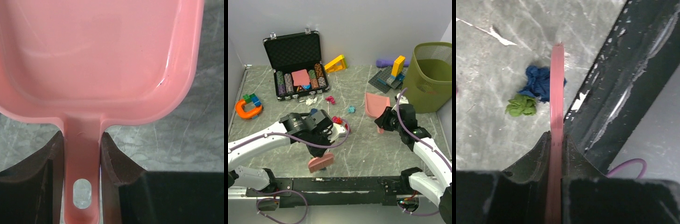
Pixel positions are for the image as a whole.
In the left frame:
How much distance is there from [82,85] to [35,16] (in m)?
0.06

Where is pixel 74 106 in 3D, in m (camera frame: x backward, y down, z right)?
(-0.145, -0.004, -0.027)

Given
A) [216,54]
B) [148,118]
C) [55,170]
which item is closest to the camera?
[55,170]

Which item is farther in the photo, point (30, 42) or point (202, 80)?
point (202, 80)

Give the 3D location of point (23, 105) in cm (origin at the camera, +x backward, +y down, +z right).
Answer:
(-13.6, -0.4, -6.2)

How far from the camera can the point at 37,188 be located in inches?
2.50

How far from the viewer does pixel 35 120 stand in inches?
5.02

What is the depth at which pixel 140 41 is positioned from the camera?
5.59 inches

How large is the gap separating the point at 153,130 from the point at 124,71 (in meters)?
0.12

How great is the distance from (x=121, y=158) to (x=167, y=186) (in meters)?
0.06

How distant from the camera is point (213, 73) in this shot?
223 millimetres

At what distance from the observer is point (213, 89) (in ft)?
0.73

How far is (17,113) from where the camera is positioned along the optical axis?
0.13 m

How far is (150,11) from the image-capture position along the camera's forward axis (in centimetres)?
13.7

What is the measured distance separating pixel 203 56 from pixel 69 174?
0.19 metres

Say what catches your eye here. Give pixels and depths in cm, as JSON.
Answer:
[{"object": "pink dustpan", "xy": [83, 61], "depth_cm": 14.3}]

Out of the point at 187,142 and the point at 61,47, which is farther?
the point at 187,142

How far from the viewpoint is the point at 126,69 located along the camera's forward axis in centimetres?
14.6
